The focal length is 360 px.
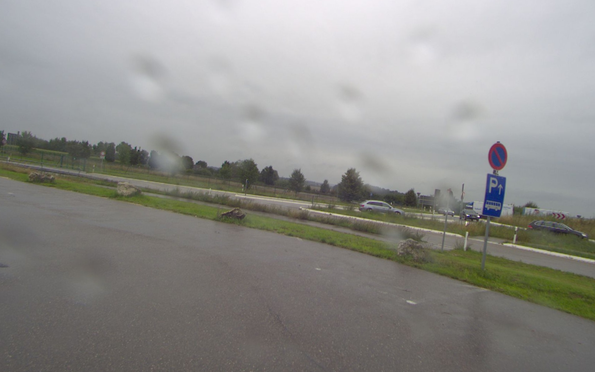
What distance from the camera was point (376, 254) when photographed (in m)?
8.54

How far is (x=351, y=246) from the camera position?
365 inches

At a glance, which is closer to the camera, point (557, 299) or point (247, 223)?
point (557, 299)

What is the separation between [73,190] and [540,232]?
114 ft

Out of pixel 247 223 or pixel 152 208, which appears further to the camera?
pixel 152 208

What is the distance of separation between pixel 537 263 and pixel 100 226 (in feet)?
64.0

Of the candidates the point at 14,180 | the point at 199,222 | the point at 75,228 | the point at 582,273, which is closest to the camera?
the point at 75,228

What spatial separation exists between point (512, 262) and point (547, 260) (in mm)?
3720

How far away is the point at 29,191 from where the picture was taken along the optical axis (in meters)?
13.4

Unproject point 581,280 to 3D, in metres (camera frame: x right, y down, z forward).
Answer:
(11.41, 3.63, 14.13)

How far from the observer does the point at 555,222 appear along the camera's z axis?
125 ft

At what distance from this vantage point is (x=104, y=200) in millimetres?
13374

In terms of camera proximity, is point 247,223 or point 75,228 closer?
point 75,228

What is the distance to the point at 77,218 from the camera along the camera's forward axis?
8.83 m

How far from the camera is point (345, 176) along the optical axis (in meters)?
57.7

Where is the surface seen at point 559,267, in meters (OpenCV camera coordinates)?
(12.86, 3.85, 17.28)

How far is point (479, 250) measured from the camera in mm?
19229

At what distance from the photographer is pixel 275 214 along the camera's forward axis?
87.8 feet

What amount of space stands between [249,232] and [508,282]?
620cm

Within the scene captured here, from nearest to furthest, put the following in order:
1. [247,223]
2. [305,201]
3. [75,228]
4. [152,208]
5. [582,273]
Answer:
[75,228] < [247,223] < [152,208] < [582,273] < [305,201]

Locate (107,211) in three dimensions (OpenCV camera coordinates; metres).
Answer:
(-5.45, 0.70, 10.69)

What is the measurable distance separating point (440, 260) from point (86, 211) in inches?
369

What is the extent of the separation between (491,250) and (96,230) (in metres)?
20.5
